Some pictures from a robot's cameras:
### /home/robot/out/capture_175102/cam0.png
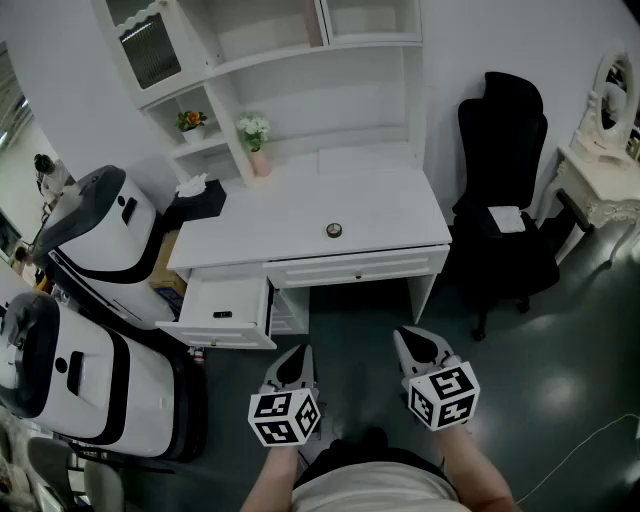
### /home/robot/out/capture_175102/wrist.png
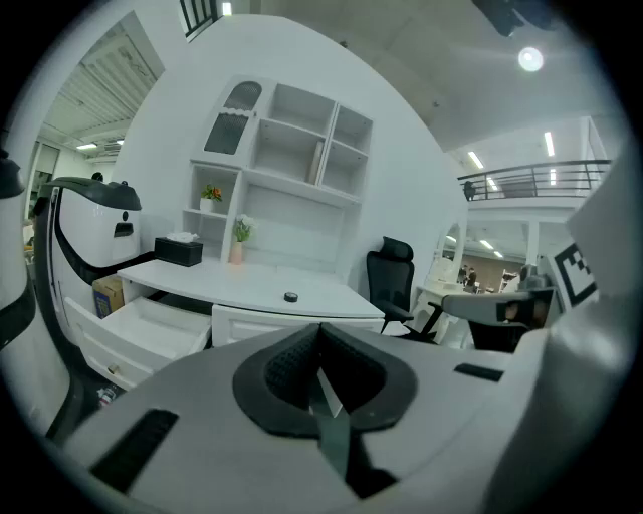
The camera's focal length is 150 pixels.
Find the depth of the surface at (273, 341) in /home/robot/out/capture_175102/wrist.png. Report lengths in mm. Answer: 78 millimetres from the camera.
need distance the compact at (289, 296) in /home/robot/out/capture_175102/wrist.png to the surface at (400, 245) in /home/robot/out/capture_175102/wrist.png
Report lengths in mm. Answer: Around 1051 millimetres, point to point.
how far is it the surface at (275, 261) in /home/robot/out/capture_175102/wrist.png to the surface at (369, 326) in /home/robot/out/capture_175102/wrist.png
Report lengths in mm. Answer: They're about 723 millimetres apart.
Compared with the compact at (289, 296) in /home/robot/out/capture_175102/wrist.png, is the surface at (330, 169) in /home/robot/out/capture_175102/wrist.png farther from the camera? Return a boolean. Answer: True
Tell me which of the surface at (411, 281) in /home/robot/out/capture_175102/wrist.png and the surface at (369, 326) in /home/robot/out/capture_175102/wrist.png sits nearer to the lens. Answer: The surface at (369, 326) in /home/robot/out/capture_175102/wrist.png is nearer.
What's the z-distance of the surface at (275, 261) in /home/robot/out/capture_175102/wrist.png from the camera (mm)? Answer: 1007 millimetres, roughly.
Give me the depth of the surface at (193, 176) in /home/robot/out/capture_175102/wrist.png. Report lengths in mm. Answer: Roughly 603 millimetres from the viewpoint.
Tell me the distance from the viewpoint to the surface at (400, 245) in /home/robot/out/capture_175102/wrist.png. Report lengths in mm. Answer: Somewhere near 1180 millimetres.
